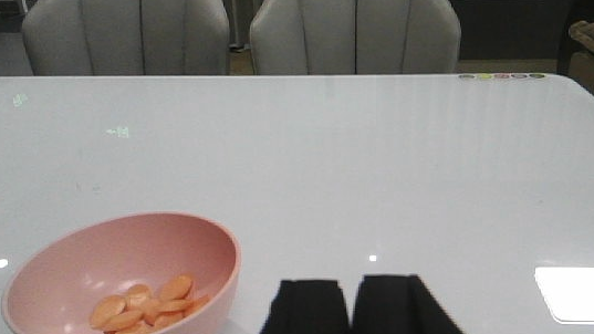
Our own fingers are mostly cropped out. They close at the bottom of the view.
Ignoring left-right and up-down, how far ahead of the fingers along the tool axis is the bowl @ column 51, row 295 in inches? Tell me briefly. About 7 inches, forward only.
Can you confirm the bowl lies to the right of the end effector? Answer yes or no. No.
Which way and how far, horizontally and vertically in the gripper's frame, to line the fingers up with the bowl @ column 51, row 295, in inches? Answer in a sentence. It's 7 inches left and 5 inches down.
